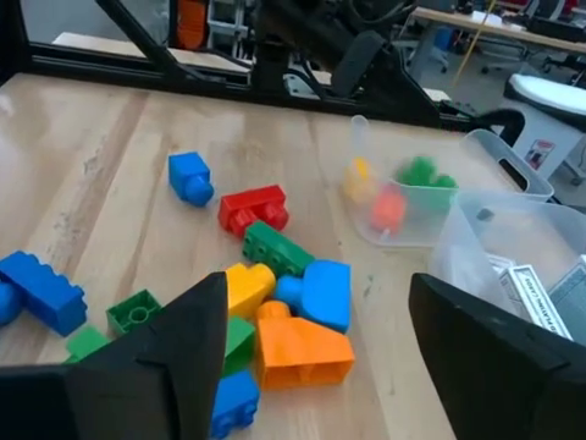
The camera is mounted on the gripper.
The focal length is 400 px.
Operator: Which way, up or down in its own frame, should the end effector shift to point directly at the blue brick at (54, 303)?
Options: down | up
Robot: down
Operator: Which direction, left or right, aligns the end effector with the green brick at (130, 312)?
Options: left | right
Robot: left
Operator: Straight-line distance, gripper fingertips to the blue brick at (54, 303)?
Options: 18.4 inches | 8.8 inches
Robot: 8.8 inches
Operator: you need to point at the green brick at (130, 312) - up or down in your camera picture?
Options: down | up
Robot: down
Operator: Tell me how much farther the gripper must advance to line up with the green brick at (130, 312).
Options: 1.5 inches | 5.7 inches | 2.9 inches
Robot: 5.7 inches
